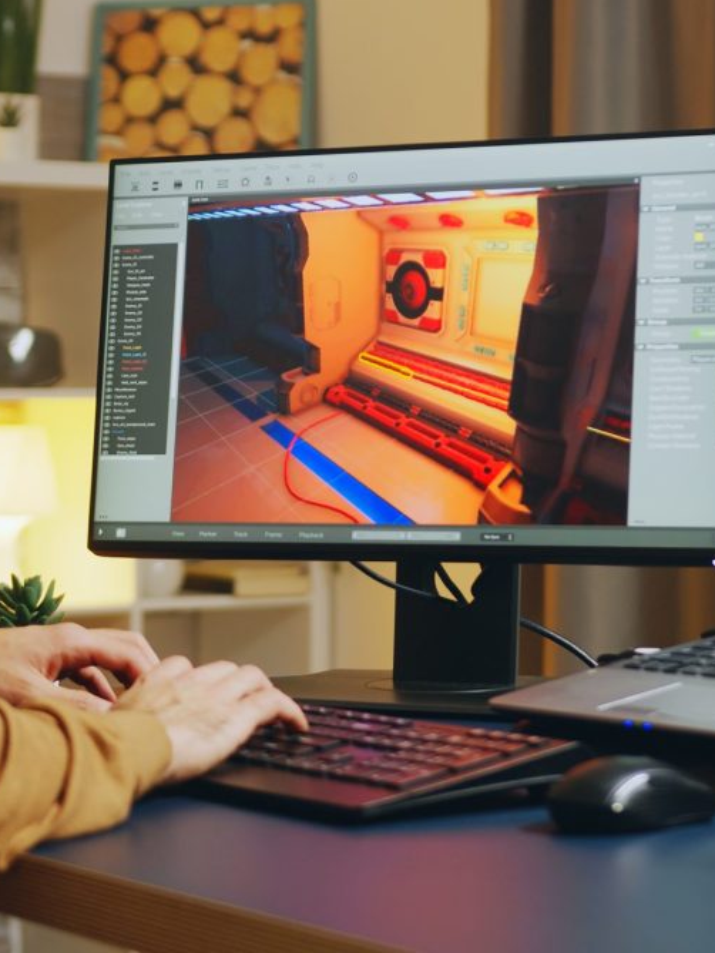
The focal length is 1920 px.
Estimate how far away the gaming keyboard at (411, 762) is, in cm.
116.1
